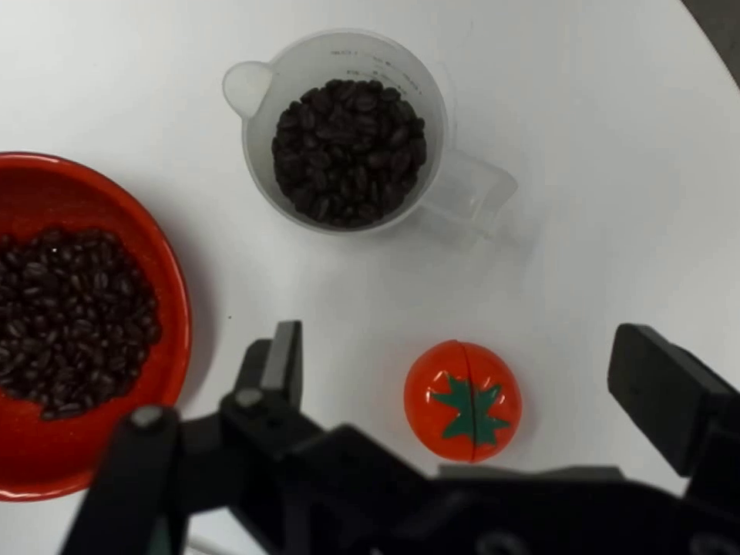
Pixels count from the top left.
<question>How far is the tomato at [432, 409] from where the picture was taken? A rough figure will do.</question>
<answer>Maybe 27 cm.</answer>
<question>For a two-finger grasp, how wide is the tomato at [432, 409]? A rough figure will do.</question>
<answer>Close to 6 cm.</answer>
